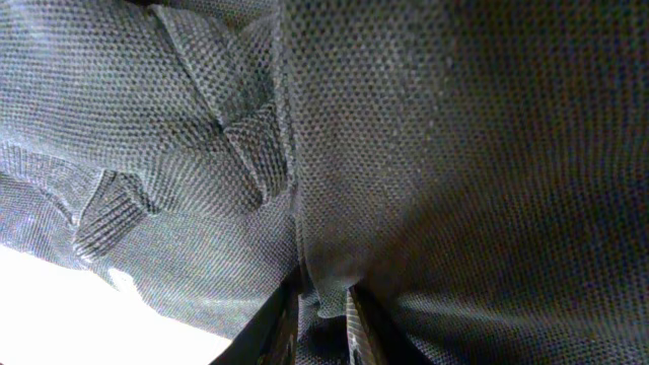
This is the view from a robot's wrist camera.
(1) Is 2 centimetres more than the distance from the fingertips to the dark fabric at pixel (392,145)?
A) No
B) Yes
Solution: A)
